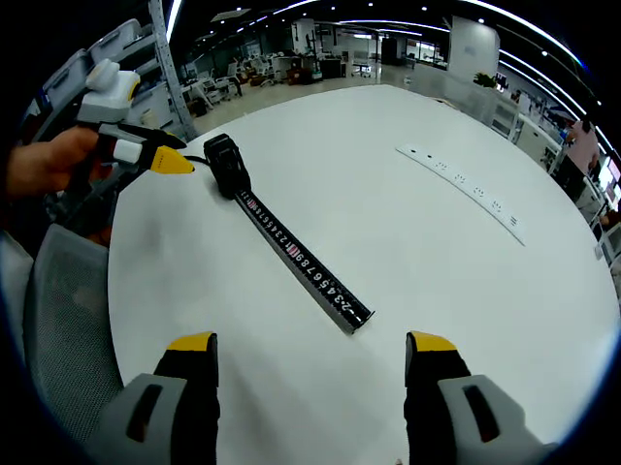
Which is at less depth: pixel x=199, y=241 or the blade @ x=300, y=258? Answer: the blade @ x=300, y=258
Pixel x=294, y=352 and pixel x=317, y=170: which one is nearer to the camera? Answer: pixel x=294, y=352
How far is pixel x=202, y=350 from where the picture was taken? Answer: 7.9 centimeters
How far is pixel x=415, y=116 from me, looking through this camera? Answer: 46.5 centimeters
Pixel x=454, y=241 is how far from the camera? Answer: 21.9 centimeters
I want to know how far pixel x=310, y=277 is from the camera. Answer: 18.9 centimeters
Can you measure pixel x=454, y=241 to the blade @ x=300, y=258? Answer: 19.4 centimeters
